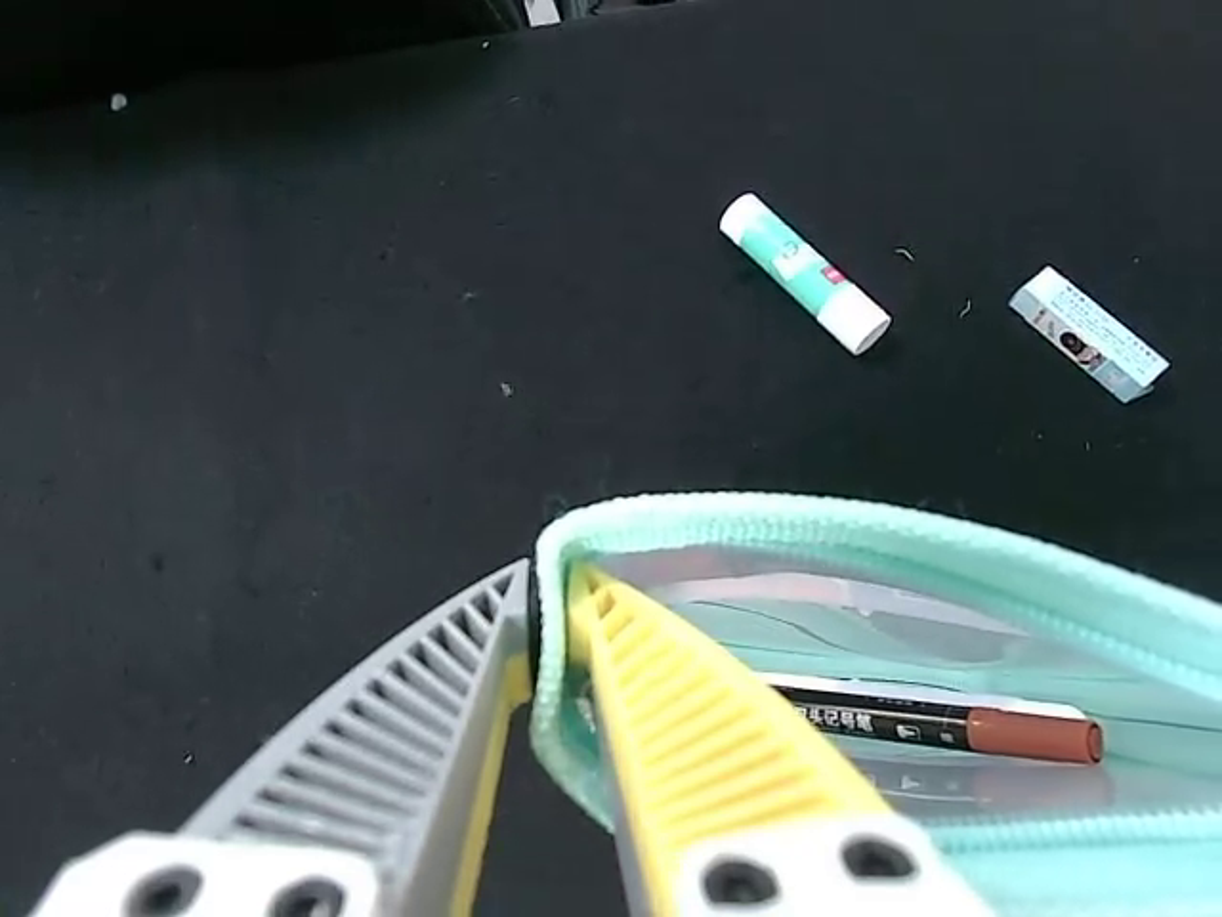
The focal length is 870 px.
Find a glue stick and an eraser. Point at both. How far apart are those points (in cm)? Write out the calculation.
Glue stick: pixel (802, 274), depth ≈ 29.6 cm
Eraser: pixel (1089, 335), depth ≈ 28.8 cm
Difference across the image ≈ 9.5 cm
Depth difference = 29.6 − 28.8 = 0.8 cm
Distance = √(difference across the image² + depth difference²) = √(9.5² + 0.8²) = 9.5 cm
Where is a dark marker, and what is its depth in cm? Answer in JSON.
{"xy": [942, 728], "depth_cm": 21.5}
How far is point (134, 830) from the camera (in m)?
0.27
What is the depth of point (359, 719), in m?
0.10
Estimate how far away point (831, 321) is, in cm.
29.4
